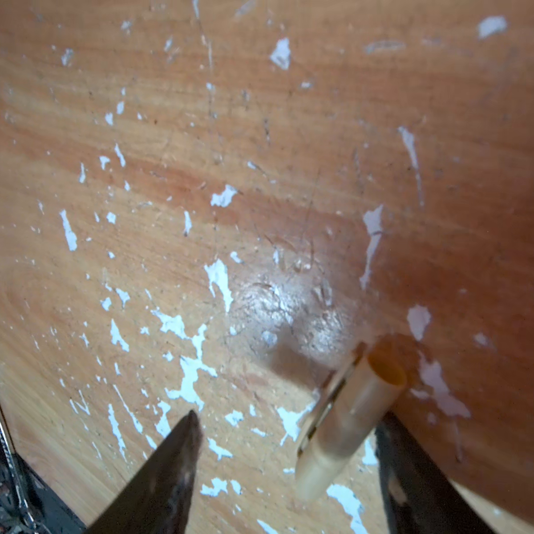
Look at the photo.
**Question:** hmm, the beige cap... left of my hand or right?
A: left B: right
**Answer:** B

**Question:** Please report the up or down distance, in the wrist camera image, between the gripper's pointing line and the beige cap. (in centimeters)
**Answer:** 1.0 centimeters up

